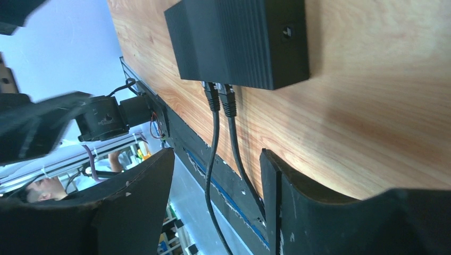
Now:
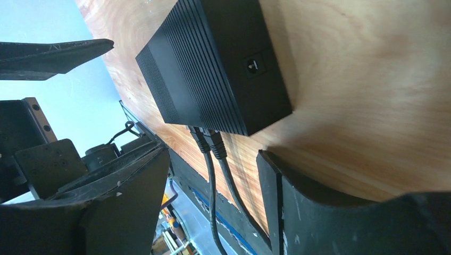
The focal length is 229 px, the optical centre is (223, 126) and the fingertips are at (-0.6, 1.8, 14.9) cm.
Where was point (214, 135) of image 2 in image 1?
[229, 94]
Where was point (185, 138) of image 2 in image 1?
[192, 99]
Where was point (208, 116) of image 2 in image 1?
[236, 72]
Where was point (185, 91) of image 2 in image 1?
[217, 49]
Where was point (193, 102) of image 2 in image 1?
[223, 59]
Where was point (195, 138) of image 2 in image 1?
[208, 97]
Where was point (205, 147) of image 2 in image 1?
[216, 106]
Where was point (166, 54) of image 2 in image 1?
[203, 11]
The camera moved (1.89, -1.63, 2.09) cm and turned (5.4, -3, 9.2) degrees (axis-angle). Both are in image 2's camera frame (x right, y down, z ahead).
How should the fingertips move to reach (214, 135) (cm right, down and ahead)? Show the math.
Match in image 1: (229, 94)
Lens distortion: small
With the camera's turn undone = (229, 94) rotated by (-5.4, 3, -9.2) degrees = (237, 114)
Disparity in x = 237 − 214 = 23 px
Pixels from centre = 237 − 223 = 14 px
Depth = (focal length × move right − pixels from centre × move ahead) ÷ disparity = (229 × 1.89 − 14 × 2.09) ÷ 23 = (432.81 − 29.26) ÷ 23 = 403.55 ÷ 23 = 17.5 cm
Right of the camera = (x − centre x) × depth ÷ focal length = (214 − 223) × 17.5 ÷ 229 = -0.7 cm
Down from the camera = (y − centre y) × depth ÷ focal length = (135 − 126) × 17.5 ÷ 229 = 0.7 cm
Offset = (right, down, depth) − fingertips = (-0.7, 0.7, 17.5) − (-0.6, 1.8, 14.9) = (-0.1, -1.1, 2.6) cm
Between the fingers? no
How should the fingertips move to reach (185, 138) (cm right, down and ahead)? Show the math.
Match in image 1: (192, 99)
Lens distortion: small
With the camera's turn undone = (192, 99) rotated by (-5.4, 3, -9.2) degrees = (202, 125)
Disparity in x = 202 − 185 = 17 px
Pixels from centre = 202 − 223 = -21 px
Depth = (focal length × move right − pixels from centre × move ahead) ÷ disparity = (229 × 1.89 − (-21) × 2.09) ÷ 17 = (432.81 − (-43.89)) ÷ 17 = 476.7 ÷ 17 = 28.0 cm
Right of the camera = (x − centre x) × depth ÷ focal length = (185 − 223) × 28.0 ÷ 229 = -4.6 cm
Down from the camera = (y − centre y) × depth ÷ focal length = (138 − 126) × 28.0 ÷ 229 = 1.5 cm
Offset = (right, down, depth) − fingertips = (-4.6, 1.5, 28.0) − (-0.6, 1.8, 14.9) = (-4.0, -0.3, 13.1) cm
Between the fingers? no
